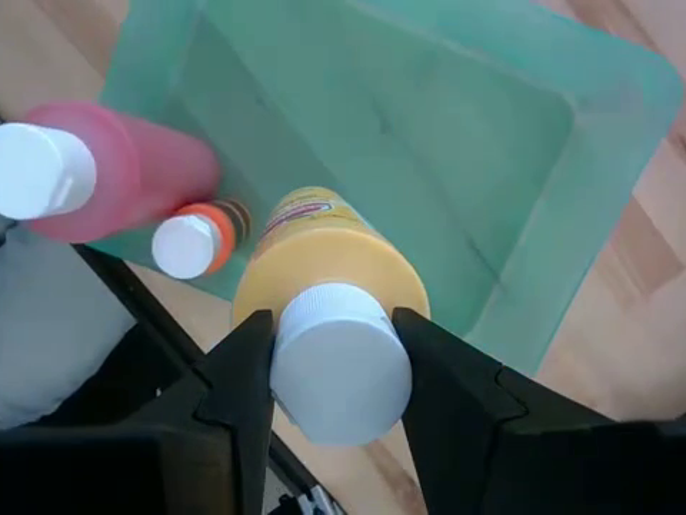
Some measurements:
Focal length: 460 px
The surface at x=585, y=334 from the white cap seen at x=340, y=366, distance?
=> 27.7 centimeters
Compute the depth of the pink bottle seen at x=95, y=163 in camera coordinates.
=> 14.1 centimeters
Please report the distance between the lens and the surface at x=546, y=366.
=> 31.9 centimeters
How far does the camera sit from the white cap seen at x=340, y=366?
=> 8.7 centimeters
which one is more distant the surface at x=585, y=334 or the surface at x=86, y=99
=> the surface at x=585, y=334
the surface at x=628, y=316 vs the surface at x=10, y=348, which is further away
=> the surface at x=10, y=348
